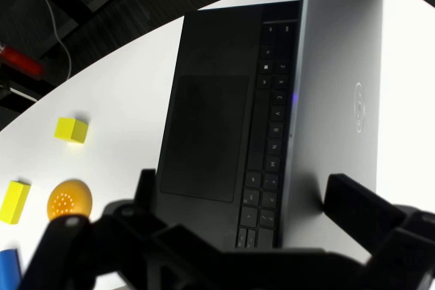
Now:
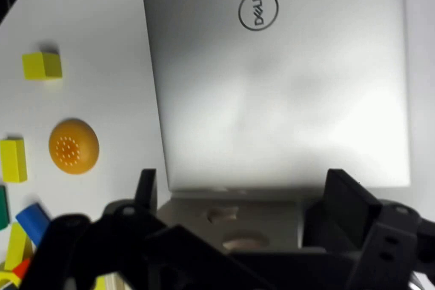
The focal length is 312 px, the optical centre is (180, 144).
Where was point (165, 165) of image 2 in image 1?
hidden
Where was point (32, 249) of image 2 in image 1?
out of view
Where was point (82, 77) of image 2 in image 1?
[99, 148]
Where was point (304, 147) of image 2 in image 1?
hidden
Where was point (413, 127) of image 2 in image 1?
hidden
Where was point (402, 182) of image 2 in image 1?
out of view
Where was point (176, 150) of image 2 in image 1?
hidden
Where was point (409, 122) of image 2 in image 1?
hidden
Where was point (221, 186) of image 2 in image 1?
hidden
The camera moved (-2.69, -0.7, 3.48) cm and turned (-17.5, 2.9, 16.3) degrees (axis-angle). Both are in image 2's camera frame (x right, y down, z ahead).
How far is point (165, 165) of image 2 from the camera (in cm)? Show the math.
In image 1: hidden, so can't triangulate
Depth ≈ 35.1 cm
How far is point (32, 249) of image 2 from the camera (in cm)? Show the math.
In image 1: out of view, so can't triangulate
Depth ≈ 44.4 cm
